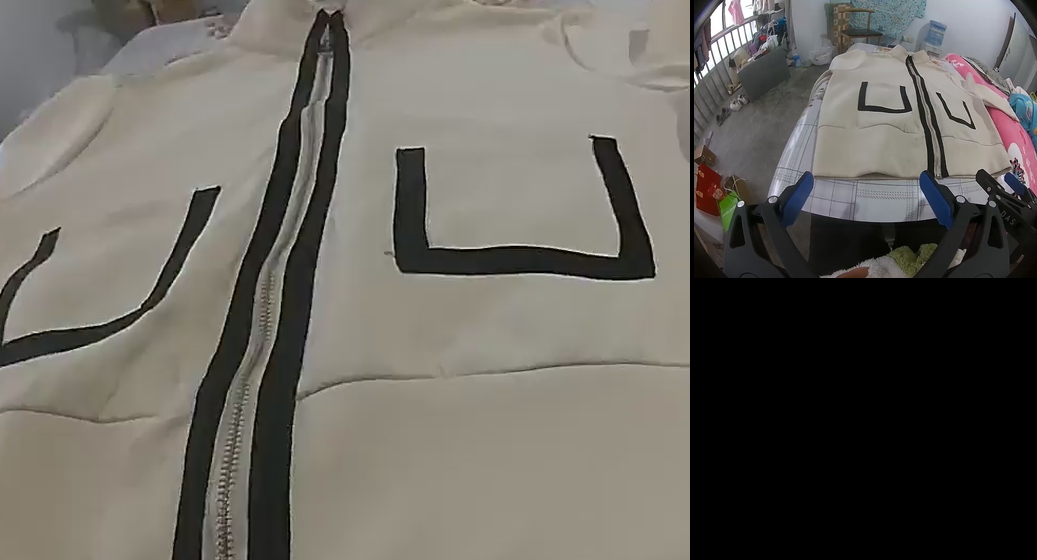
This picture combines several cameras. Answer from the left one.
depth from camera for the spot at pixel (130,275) 32.3 centimetres
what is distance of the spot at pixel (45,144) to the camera 46.4 centimetres
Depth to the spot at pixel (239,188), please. 36.5 centimetres
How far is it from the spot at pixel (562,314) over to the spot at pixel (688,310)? 5.3 centimetres
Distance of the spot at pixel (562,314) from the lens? 24.6 centimetres
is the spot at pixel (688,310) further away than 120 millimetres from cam yep
